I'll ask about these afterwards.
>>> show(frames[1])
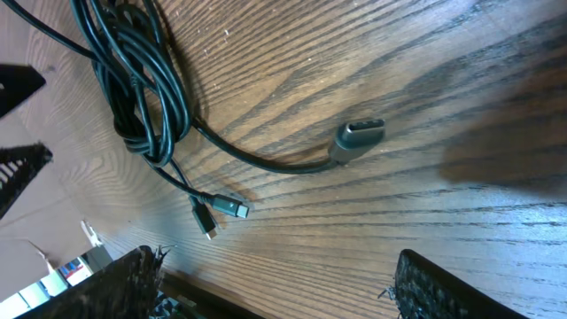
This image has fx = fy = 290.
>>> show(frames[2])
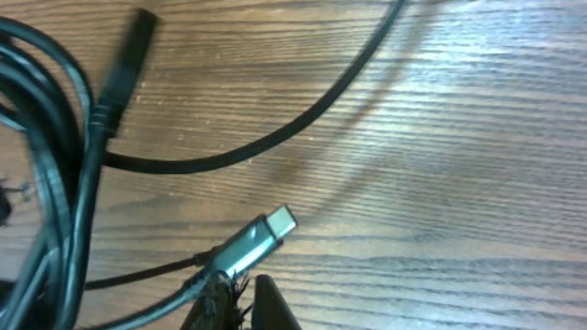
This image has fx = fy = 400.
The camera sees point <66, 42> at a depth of 295 mm.
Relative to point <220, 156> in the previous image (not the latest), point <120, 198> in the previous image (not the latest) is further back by 218 mm.
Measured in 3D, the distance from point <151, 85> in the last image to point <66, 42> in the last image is 93 mm.
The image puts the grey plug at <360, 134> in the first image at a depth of 109 mm.
